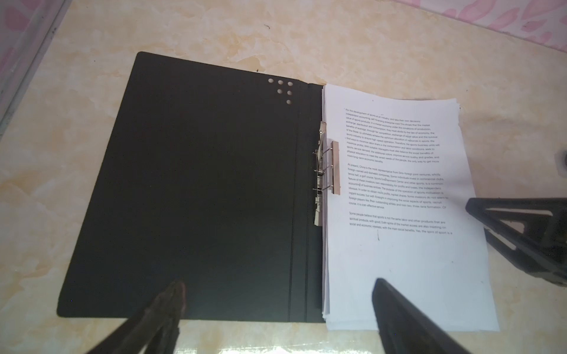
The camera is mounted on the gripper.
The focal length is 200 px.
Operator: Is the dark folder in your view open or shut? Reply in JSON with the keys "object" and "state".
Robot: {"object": "dark folder", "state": "open"}
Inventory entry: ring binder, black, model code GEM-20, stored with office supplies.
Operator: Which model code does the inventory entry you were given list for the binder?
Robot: GEM-20
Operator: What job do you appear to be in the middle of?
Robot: Handling papers in a binder
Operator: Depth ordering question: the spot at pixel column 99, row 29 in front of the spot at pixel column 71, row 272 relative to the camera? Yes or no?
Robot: no
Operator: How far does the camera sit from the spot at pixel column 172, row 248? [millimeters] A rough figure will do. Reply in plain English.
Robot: 223 mm or so.
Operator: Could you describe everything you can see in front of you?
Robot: A dark folder lies on a pale, marbled surface, with a stack of printed white pages on its right side held by a metal fastener. Dark gripper parts show at the bottom edge, and another black gripper-like tool reaches in from the right. Bits of a pink pattern are visible in the upper corners.
